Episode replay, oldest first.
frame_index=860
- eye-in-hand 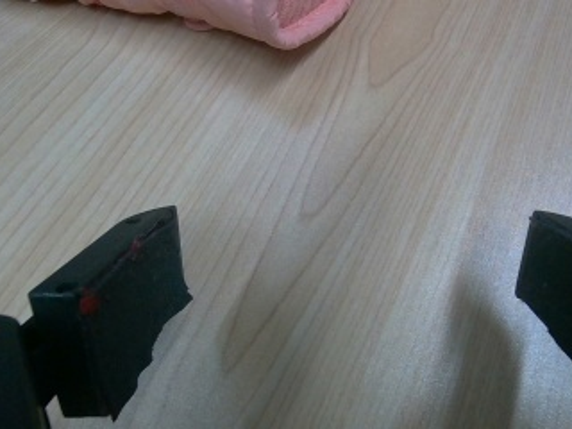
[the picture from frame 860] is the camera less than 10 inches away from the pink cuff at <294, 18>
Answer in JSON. {"estimate": true}
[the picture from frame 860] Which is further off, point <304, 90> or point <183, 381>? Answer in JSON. {"estimate": "point <304, 90>"}
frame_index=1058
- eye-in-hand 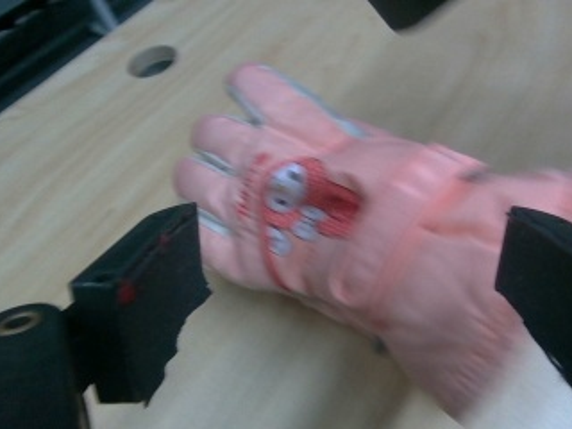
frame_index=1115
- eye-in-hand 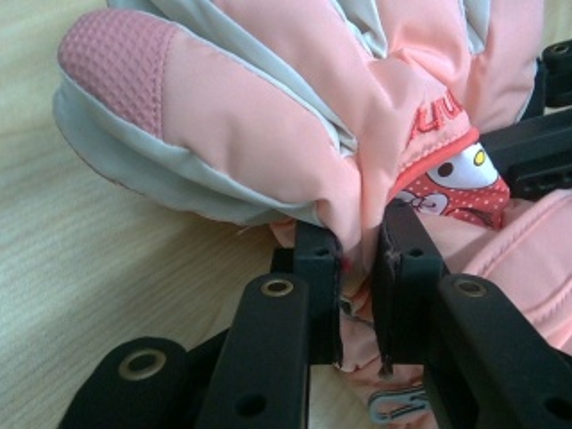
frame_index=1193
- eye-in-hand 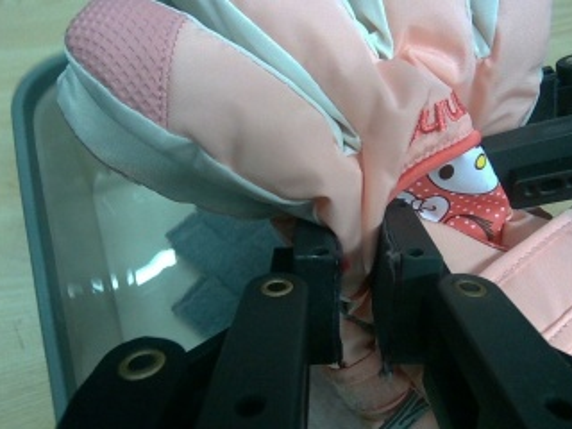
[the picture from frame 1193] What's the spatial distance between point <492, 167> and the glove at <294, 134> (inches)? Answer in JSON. {"estimate_in": 2.0}
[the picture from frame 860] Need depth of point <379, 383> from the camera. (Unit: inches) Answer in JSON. {"estimate_in": 3.9}
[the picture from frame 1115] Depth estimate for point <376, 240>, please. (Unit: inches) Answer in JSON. {"estimate_in": 3.5}
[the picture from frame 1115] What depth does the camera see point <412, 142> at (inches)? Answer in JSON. {"estimate_in": 3.4}
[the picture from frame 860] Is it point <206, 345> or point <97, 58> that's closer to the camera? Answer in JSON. {"estimate": "point <206, 345>"}
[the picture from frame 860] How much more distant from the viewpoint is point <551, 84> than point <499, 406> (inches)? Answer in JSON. {"estimate_in": 1.5}
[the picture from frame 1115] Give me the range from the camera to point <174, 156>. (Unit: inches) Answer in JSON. {"estimate_in": 2.9}
